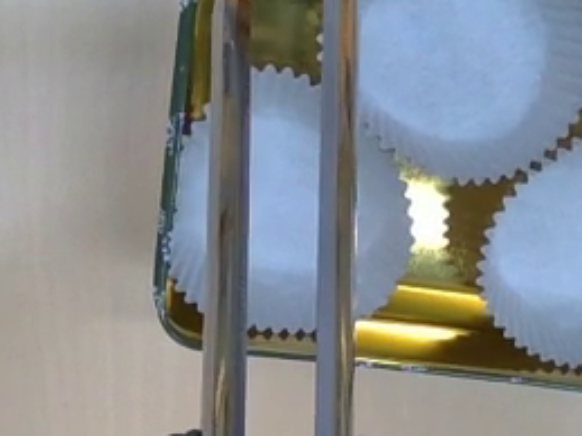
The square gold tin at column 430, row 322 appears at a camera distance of 0.27 meters.
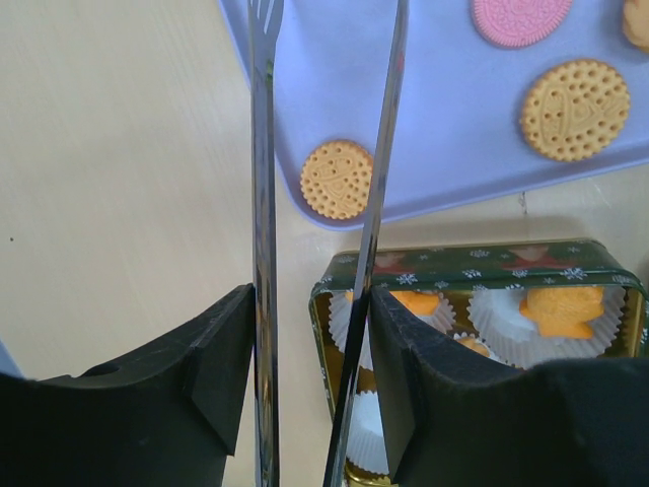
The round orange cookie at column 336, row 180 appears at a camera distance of 0.24 meters.
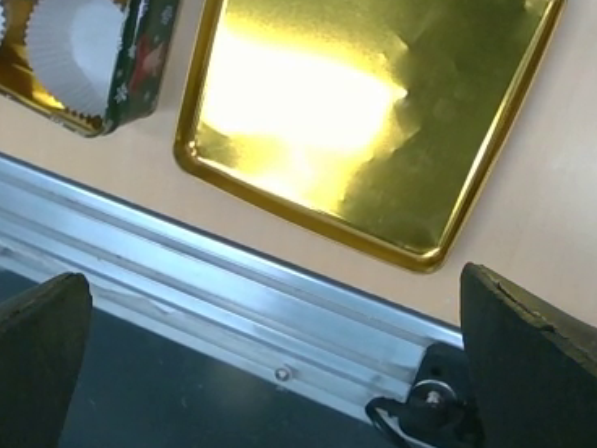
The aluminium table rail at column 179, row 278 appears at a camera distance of 0.44 meters.
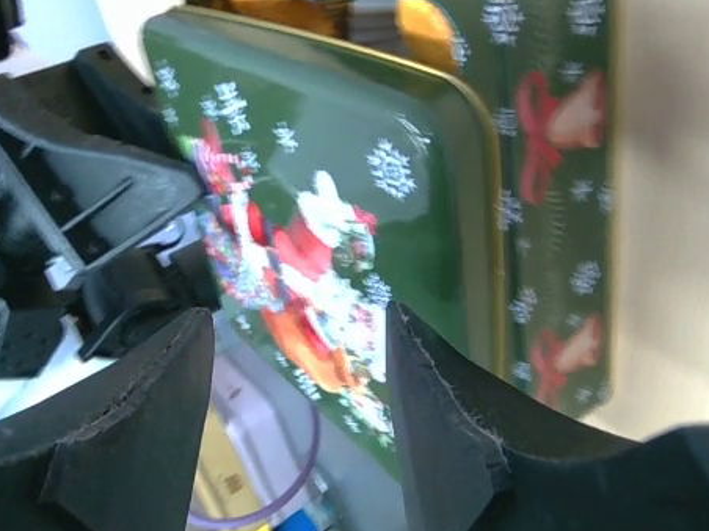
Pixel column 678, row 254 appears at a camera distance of 0.18 meters.
